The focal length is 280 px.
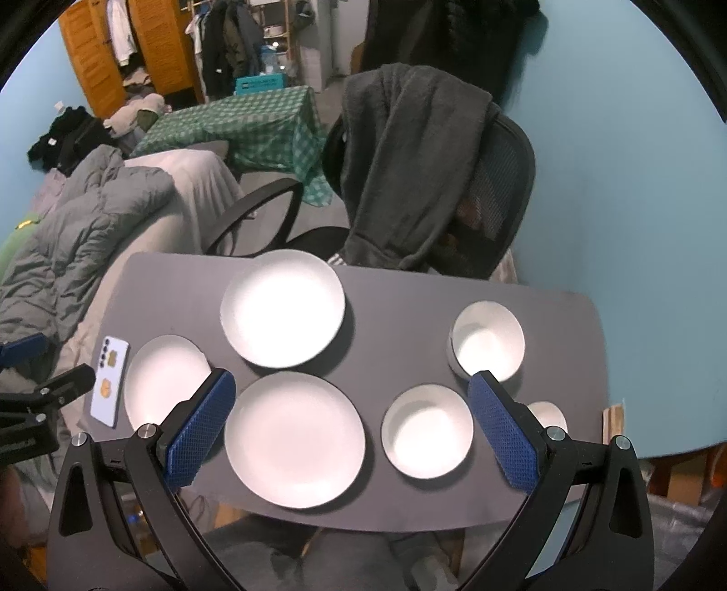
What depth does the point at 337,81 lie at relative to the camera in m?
2.081

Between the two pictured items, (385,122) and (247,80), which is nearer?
(385,122)

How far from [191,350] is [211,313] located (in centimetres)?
6.6

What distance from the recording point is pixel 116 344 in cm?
34.7

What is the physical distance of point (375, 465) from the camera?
30.0 cm

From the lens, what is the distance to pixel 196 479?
0.277m

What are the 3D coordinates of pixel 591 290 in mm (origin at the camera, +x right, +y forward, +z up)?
(479, 411, 9)

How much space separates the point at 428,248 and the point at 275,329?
343mm

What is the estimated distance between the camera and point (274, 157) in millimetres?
1369

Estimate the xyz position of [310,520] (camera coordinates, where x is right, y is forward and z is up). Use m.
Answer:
(-0.053, 0.264, -0.282)

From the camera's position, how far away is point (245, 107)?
48.96 inches

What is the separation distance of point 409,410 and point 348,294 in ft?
0.591

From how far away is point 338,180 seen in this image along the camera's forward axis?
585mm

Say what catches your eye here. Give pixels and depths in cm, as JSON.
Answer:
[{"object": "chair", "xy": [495, 182], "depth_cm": 38.7}]

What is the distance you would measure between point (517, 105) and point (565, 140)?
11.25 inches

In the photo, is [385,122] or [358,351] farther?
[385,122]

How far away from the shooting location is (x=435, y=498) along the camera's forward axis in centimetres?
27.7

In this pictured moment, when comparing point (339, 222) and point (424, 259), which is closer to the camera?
point (424, 259)
